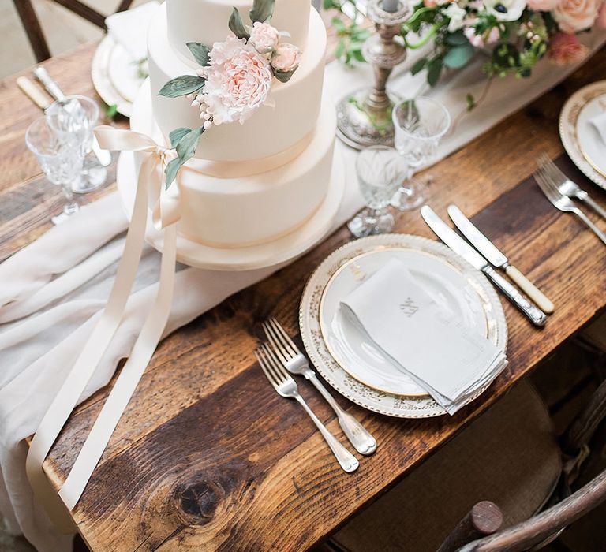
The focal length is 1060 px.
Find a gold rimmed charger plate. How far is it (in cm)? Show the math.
Pixel: (345, 374)
Endpoints: (310, 359), (484, 277)
Size in pixels = √((484 - 310)² + (359 - 277)²) = 192 px
True size ≈ 24.3 cm
Distance = focal length × true size / size in pixels = 1060 × 24.3 / 192 = 134.2 cm
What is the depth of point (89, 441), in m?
1.237
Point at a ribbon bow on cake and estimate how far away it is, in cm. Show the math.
Pixel: (111, 322)
Endpoints: (57, 524), (165, 148)
Size in pixels = √((165 - 57)² + (524 - 148)²) = 391 px
True size ≈ 46.9 cm
Distance = focal length × true size / size in pixels = 1060 × 46.9 / 391 = 127.1 cm
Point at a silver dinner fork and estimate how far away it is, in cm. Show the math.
Pixel: (305, 370)
Endpoints: (264, 322), (372, 452)
Size in pixels = √((372 - 264)² + (452 - 322)²) = 169 px
True size ≈ 20.7 cm
Distance = focal length × true size / size in pixels = 1060 × 20.7 / 169 = 129.8 cm
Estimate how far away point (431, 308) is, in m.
1.340
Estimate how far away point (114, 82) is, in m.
1.529
